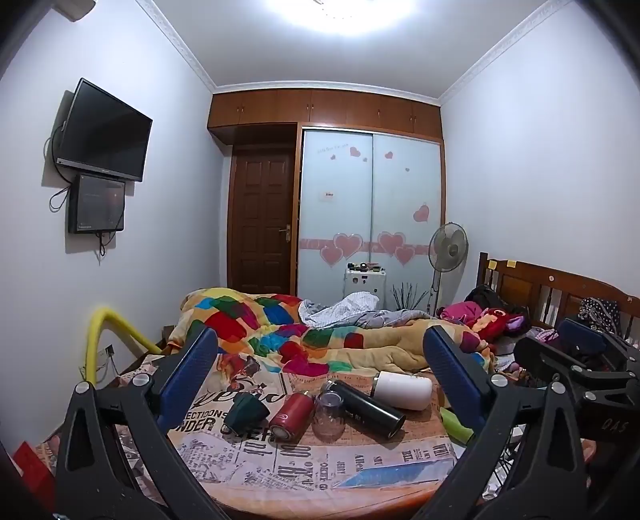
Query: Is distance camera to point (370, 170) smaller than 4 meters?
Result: yes
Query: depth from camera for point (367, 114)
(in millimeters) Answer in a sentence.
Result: Point (367, 114) sits 2206 millimeters from the camera.
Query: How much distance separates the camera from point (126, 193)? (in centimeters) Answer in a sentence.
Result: The camera is separated from point (126, 193) by 115.8 centimeters.
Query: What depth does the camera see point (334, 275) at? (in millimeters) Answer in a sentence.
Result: In camera coordinates, point (334, 275) has a depth of 2423 millimeters.
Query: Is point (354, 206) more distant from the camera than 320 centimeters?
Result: no
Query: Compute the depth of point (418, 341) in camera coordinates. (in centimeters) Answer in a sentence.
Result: The estimated depth of point (418, 341) from the camera is 84.6 centimeters.
